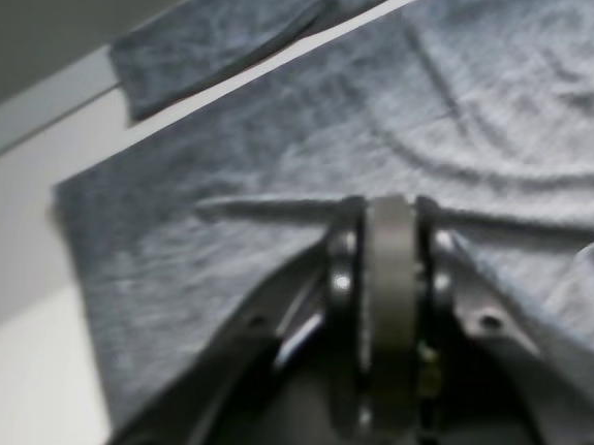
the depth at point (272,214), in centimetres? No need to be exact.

35 centimetres

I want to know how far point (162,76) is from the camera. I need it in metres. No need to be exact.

0.48 metres

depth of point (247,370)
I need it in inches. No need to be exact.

3 inches

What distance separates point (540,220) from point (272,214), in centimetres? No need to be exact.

16 centimetres

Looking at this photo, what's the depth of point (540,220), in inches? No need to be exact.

11 inches

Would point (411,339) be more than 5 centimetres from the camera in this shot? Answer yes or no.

yes

